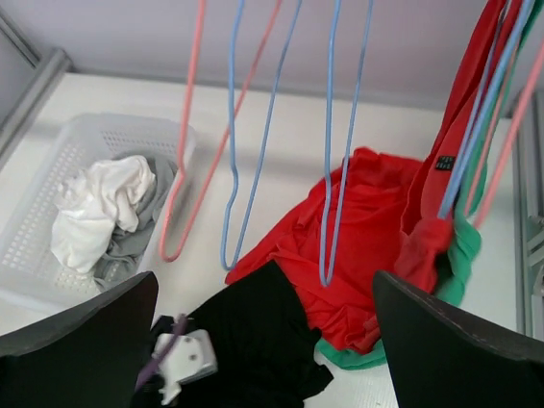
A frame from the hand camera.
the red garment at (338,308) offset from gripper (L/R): 0.098 metres right
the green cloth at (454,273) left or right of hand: Right
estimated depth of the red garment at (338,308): 0.500 metres
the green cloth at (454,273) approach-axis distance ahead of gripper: 0.040 metres
